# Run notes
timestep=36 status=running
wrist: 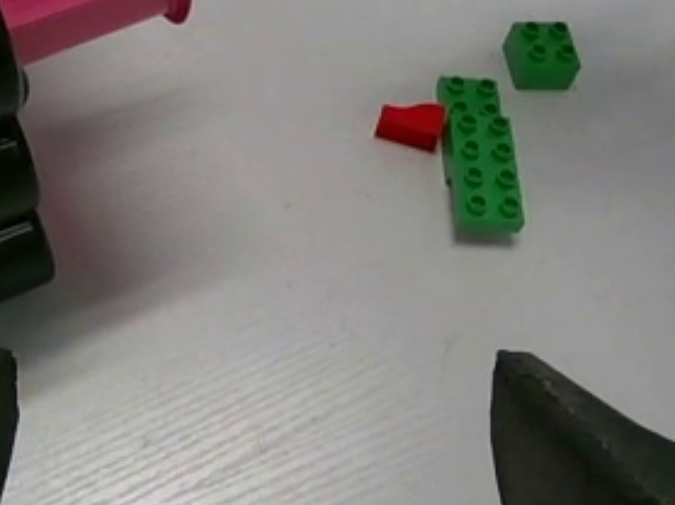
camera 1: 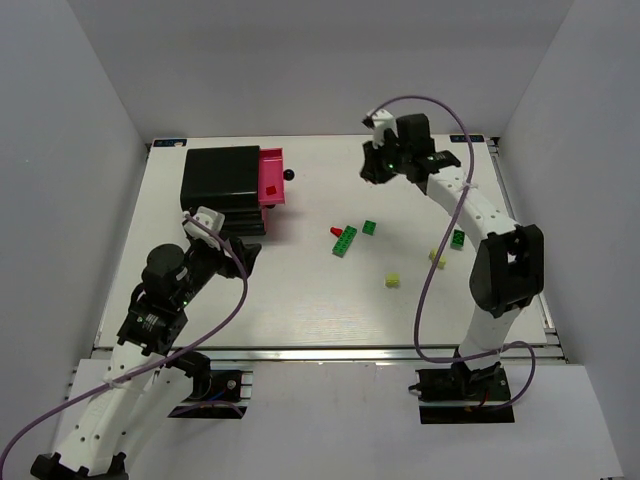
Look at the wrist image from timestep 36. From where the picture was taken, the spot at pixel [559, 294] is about 465mm away.
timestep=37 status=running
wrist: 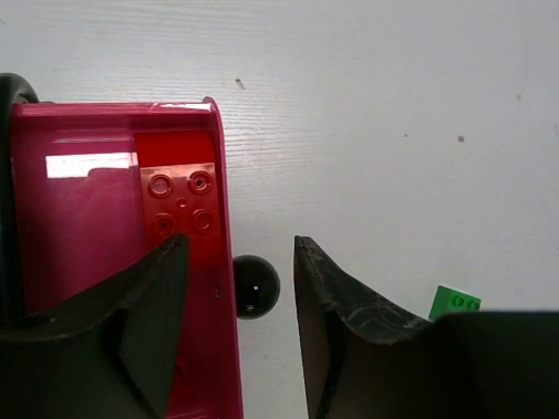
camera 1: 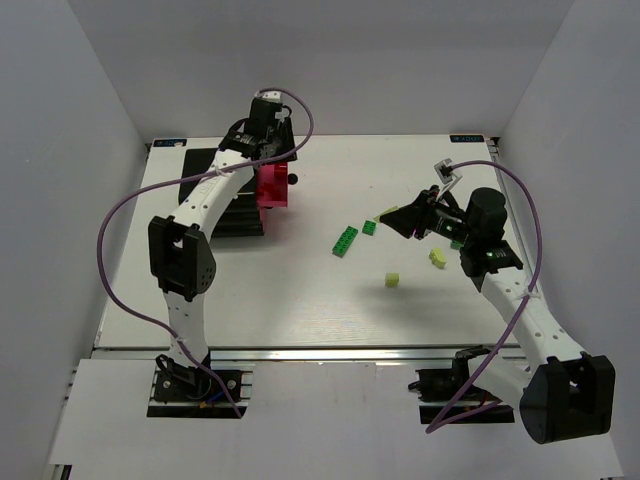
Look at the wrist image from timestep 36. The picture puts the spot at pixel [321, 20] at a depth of 528mm.
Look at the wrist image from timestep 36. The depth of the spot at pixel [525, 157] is 504mm.
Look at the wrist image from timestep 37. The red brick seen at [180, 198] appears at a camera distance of 171mm.
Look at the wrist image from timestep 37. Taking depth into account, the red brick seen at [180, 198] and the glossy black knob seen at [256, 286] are 52mm apart.
